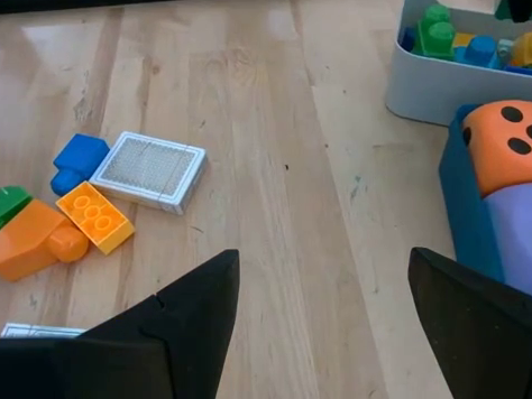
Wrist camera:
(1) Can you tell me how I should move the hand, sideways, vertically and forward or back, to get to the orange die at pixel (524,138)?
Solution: Right: 166 mm, then up: 5 mm, then forward: 171 mm.
